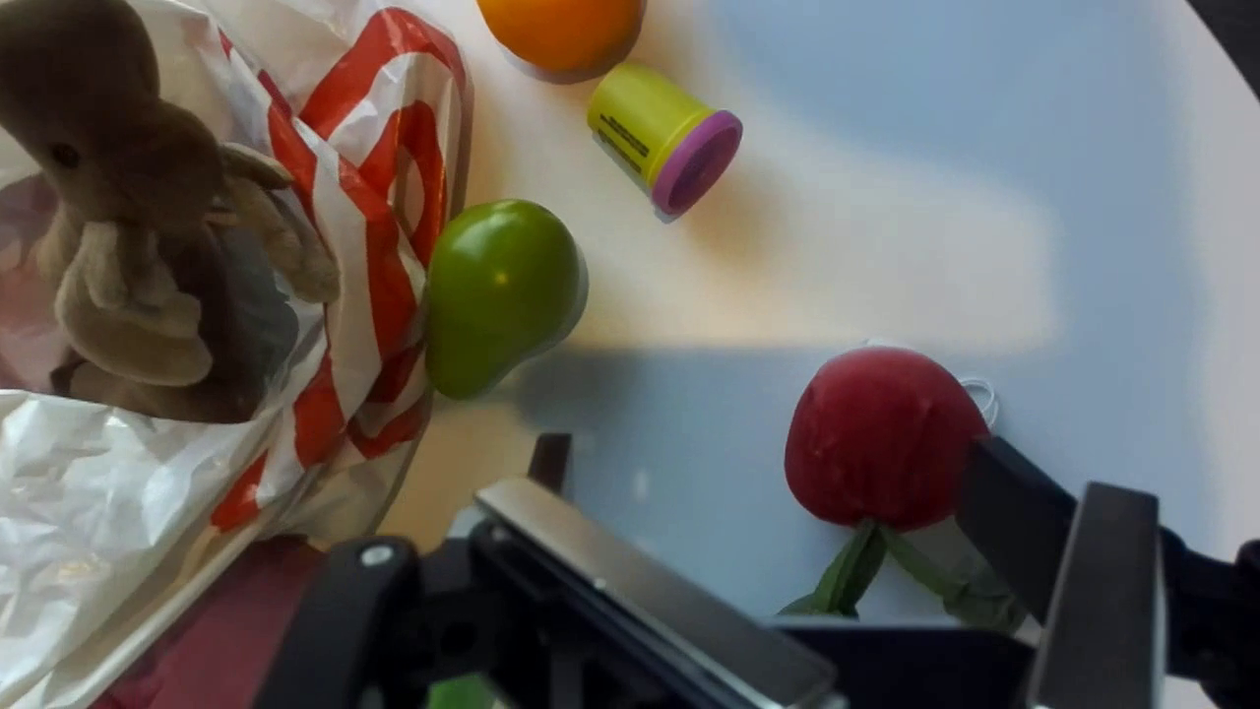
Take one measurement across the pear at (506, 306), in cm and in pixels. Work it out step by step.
Physical size: about 8.0 cm
Edges: (506, 200), (506, 375)
Size in the image = 375 - 200 = 175 px
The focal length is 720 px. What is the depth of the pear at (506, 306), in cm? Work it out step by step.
Depth = focal length * physical size / size in the image = 720 * 8.0 / 175 = 32.9 cm
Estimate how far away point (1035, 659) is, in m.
0.084
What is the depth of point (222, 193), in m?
0.253
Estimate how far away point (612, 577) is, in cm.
9.0
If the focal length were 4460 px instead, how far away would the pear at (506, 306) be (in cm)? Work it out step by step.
Depth = focal length * physical size / size in the image = 4460 * 8.0 / 175 = 203.9 cm
